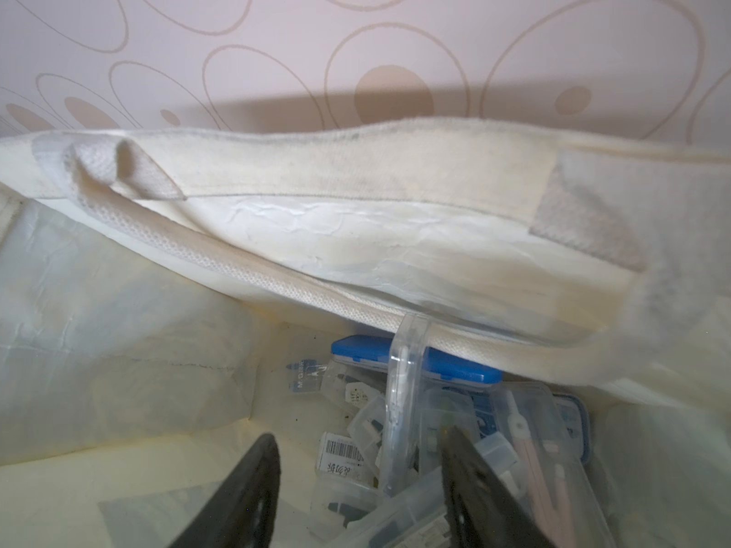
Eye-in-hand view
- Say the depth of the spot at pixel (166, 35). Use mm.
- I'd say 214 mm.
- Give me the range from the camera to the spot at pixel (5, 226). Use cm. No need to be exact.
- The spot at pixel (5, 226) sits about 15 cm away.
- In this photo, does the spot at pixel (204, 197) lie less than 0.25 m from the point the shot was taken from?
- yes
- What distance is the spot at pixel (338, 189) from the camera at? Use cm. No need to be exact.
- Roughly 10 cm.
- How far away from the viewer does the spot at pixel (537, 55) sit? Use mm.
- Approximately 168 mm.
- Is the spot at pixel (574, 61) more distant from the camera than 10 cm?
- yes
